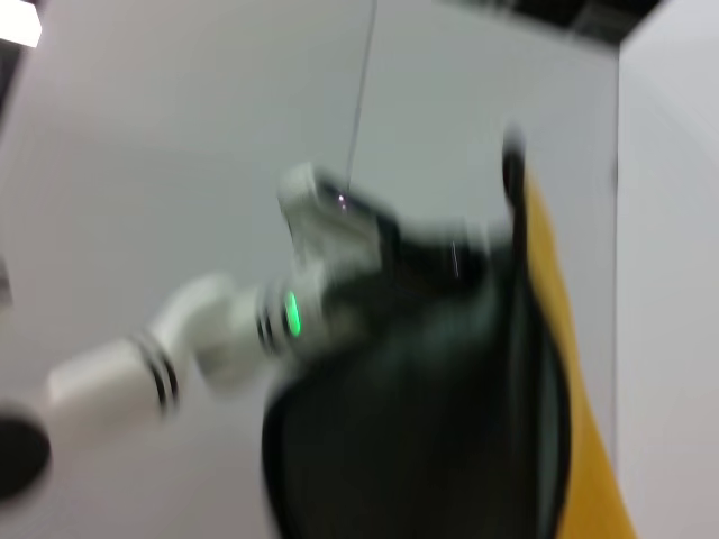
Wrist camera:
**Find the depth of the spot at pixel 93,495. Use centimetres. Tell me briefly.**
The depth of the spot at pixel 93,495 is 70.1cm.

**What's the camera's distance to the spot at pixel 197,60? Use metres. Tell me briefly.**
The distance from the camera to the spot at pixel 197,60 is 0.839m.

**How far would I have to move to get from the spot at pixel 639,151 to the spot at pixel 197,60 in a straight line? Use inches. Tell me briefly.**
The distance of the spot at pixel 639,151 from the spot at pixel 197,60 is about 23.3in.

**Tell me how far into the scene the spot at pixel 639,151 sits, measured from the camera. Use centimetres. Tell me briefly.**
The camera is separated from the spot at pixel 639,151 by 92.8cm.

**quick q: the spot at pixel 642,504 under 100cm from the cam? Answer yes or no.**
yes

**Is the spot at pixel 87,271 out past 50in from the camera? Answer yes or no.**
no

